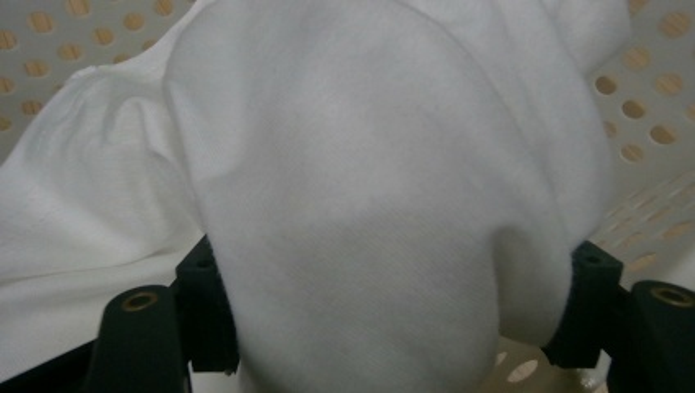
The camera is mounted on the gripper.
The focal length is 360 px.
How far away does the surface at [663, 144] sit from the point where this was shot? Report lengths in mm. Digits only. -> 150
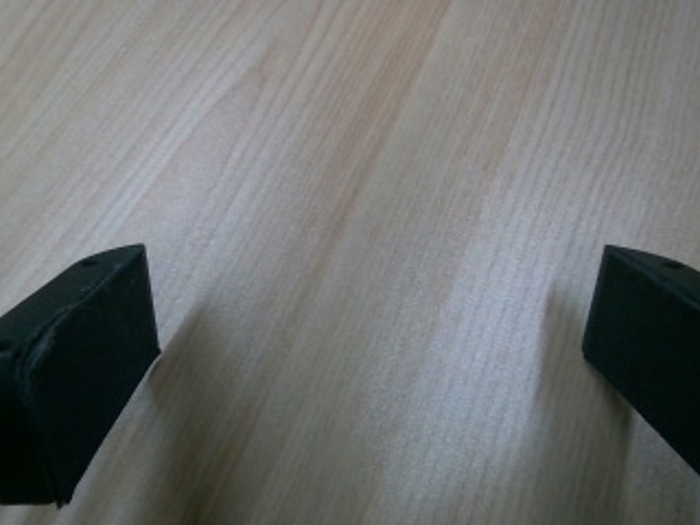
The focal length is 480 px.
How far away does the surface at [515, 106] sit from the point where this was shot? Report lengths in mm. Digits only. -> 123
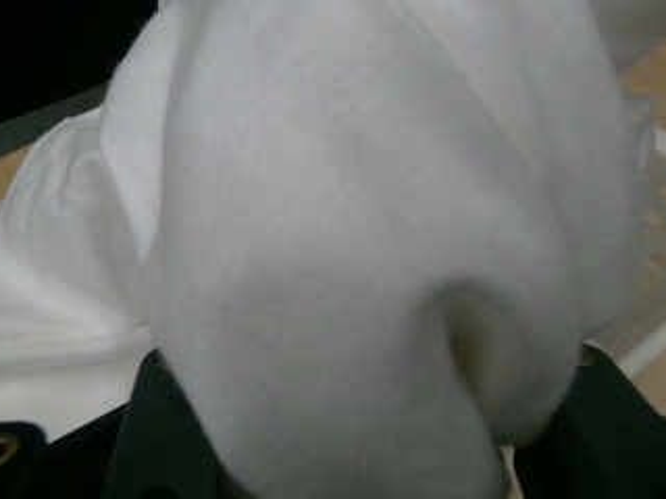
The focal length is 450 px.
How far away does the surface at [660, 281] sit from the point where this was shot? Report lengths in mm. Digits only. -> 217
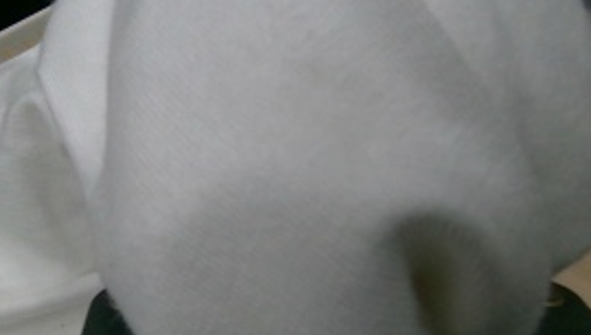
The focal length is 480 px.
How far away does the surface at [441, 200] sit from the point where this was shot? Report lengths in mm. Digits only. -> 56
